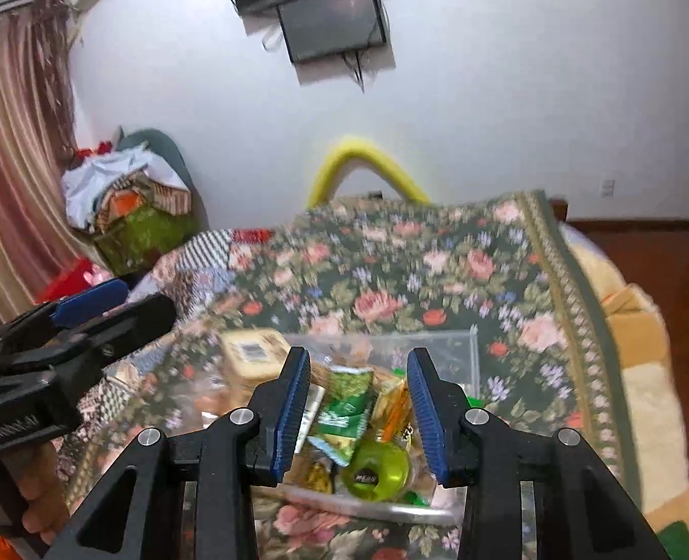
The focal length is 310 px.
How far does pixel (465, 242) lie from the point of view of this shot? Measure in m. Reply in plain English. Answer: That's 0.49 meters.
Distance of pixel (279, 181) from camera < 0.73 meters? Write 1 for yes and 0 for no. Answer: 0
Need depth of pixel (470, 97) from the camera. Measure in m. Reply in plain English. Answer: Somewhere near 1.07 meters.
